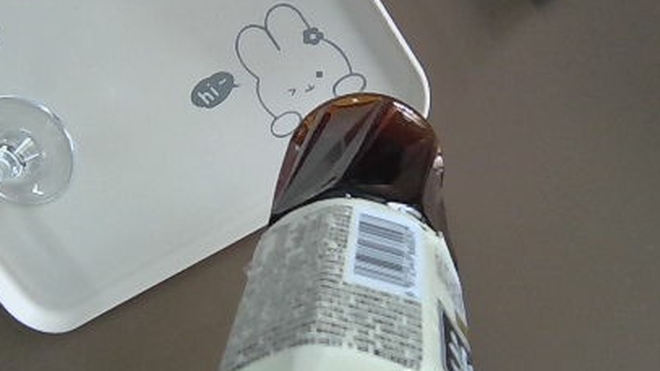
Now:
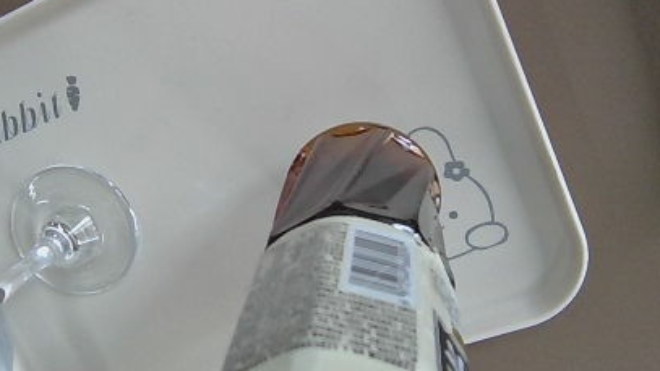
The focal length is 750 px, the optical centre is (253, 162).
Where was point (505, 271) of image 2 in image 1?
hidden
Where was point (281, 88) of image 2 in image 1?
out of view
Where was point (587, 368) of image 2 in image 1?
[455, 179]
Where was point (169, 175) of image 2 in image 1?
[85, 88]
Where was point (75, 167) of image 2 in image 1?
[8, 97]
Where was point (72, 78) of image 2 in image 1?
out of view
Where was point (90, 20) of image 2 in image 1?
out of view
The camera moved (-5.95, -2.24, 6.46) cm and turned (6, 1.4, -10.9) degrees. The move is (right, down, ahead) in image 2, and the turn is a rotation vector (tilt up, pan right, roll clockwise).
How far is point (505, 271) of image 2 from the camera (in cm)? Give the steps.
Same point in image 1: hidden, so can't triangulate
Estimated depth ≈ 33.4 cm
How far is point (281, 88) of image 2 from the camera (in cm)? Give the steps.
Same point in image 1: out of view, so can't triangulate
Estimated depth ≈ 33.6 cm
